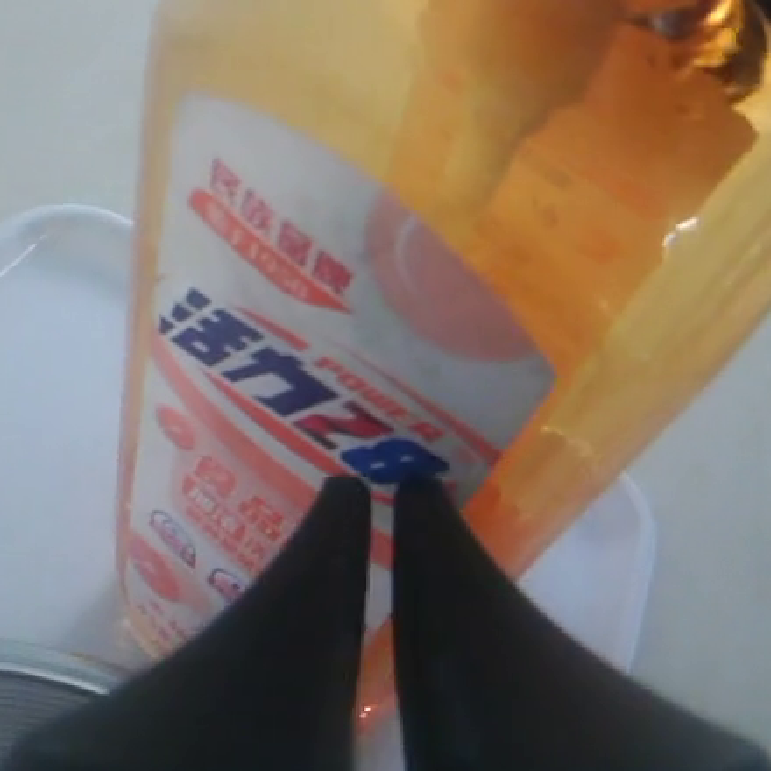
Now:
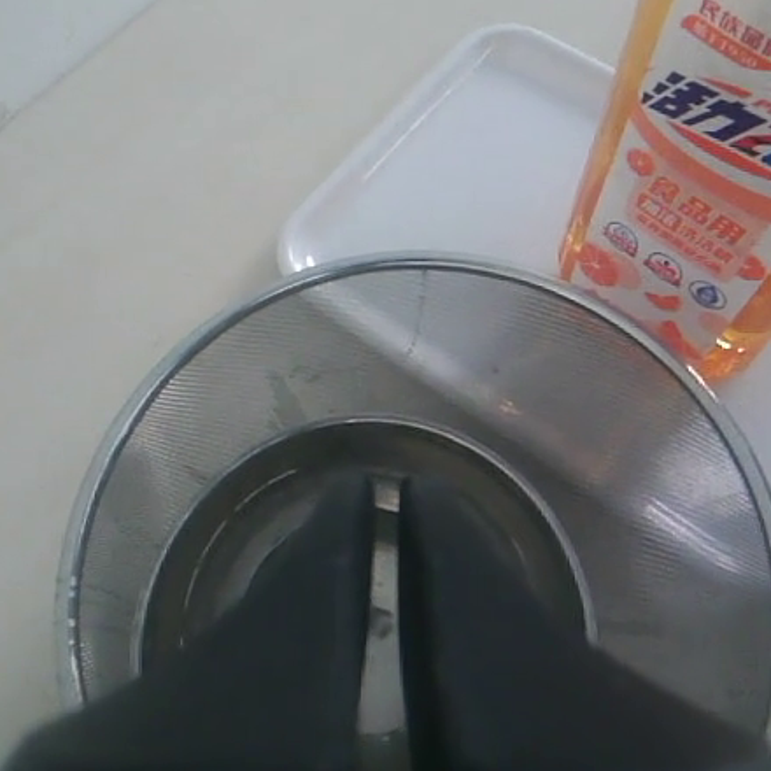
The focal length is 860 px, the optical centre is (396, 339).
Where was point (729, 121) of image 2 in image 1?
[286, 386]
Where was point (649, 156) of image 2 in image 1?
[186, 421]
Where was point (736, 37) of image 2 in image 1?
[271, 240]
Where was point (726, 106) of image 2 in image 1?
[276, 359]
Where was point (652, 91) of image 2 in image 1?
[171, 317]
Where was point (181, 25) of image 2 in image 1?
out of view
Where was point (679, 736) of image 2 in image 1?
on the gripper
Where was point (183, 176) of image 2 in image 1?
out of view
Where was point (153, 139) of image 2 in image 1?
out of view
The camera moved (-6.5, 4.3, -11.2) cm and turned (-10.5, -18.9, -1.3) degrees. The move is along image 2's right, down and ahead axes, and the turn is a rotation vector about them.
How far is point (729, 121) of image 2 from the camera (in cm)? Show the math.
Same point in image 1: (286, 386)
Lens distortion: small
With the camera's turn undone = (286, 386) rotated by (10.5, 18.9, 1.3) degrees = (575, 227)
Disparity in x = 575 - 729 = -154 px
Pixels from centre = 575 - 396 = 179 px
Depth = (focal length * move right - pixels from centre * move ahead) / disparity = (860 * (-6.5) - 179 * (-11.2)) / (-154) = (-5590 - (-2004.8)) / (-154) = -3585.2 / (-154) = 23.3 cm
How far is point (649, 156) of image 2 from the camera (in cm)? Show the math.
Same point in image 1: (186, 421)
Lens distortion: small
With the camera's turn undone = (186, 421) rotated by (10.5, 18.9, 1.3) degrees = (475, 260)
Disparity in x = 475 - 649 = -174 px
Pixels from centre = 475 - 396 = 79 px
Depth = (focal length * move right - pixels from centre * move ahead) / disparity = (860 * (-6.5) - 79 * (-11.2)) / (-174) = (-5590 - (-884.8)) / (-174) = -4705.2 / (-174) = 27.0 cm
